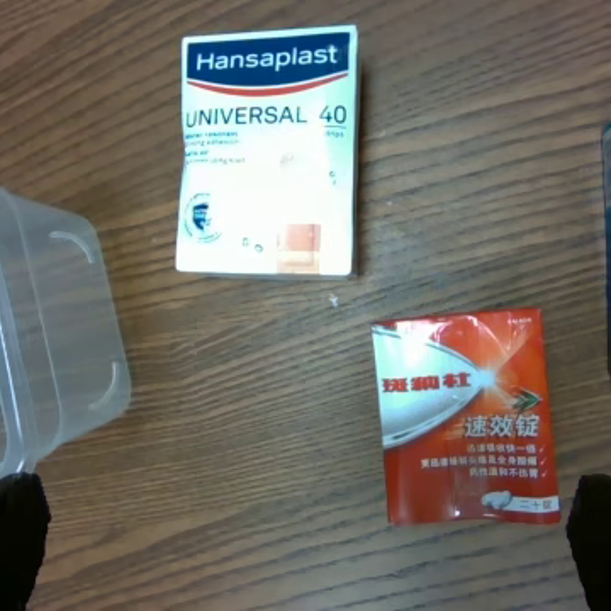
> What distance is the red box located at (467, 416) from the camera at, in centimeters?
about 22.8 cm
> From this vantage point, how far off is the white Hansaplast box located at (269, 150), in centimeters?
about 23.6 cm
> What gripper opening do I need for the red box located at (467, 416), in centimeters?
about 6.8 cm
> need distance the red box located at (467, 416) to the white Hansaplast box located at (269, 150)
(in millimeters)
about 140 mm
